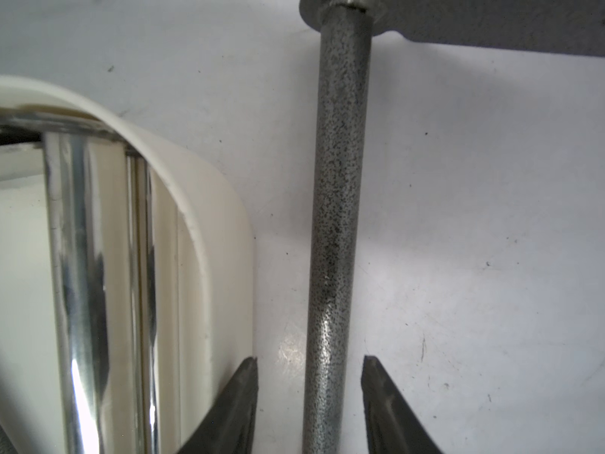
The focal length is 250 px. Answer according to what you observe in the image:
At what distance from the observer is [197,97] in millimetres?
133

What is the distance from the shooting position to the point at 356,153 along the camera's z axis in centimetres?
11.0

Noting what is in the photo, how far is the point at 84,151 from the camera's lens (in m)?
0.083

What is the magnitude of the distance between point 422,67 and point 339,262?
0.100m

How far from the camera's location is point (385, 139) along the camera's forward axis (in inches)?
5.14

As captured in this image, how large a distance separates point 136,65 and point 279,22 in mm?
76

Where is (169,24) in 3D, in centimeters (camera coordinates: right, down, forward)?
(-6.6, -9.5, 12.9)

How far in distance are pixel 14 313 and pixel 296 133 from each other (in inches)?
7.51

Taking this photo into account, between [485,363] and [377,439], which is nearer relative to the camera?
[377,439]

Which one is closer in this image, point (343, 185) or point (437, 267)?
point (343, 185)

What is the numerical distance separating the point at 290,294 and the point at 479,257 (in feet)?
0.350

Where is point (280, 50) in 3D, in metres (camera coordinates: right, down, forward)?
(-0.011, -0.083, 0.128)

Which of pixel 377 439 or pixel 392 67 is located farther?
pixel 392 67

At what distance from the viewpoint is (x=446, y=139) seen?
12.9 cm

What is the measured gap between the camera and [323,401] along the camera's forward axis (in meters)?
0.128

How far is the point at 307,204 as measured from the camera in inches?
5.45

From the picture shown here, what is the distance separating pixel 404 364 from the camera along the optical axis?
14.8 centimetres
